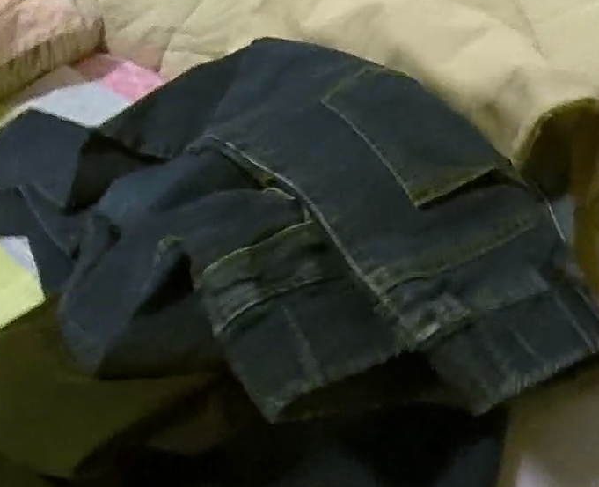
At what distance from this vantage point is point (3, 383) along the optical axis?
1.301 feet

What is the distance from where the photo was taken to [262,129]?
1.353ft

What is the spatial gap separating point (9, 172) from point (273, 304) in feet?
1.743

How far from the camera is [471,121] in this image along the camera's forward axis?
45.1 centimetres

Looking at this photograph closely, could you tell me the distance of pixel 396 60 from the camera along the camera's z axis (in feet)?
1.648

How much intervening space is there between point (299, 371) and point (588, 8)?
0.379m

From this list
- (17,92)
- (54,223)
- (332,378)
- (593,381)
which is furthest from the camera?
(17,92)

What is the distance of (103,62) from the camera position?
2.948 ft

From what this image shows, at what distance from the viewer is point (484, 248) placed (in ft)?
1.151

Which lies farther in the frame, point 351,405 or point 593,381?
point 593,381

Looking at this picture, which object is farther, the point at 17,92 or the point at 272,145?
the point at 17,92

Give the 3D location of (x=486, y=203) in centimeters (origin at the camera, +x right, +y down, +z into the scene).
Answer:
(10.9, -2.5, 37.4)

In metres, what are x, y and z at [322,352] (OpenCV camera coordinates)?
(0.011, 0.052, 0.308)

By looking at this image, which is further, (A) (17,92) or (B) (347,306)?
(A) (17,92)

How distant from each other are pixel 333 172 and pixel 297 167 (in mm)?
20

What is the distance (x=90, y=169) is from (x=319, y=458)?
14.76 inches

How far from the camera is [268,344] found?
310 millimetres

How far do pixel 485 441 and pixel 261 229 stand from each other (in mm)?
197

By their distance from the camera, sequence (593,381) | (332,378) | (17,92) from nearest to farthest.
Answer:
(332,378) < (593,381) < (17,92)

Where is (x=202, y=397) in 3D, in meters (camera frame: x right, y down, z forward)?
(-0.053, 0.080, 0.341)

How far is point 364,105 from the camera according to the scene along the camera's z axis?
423 mm

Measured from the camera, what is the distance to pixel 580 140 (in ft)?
1.431

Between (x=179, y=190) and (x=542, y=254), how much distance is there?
22.4cm
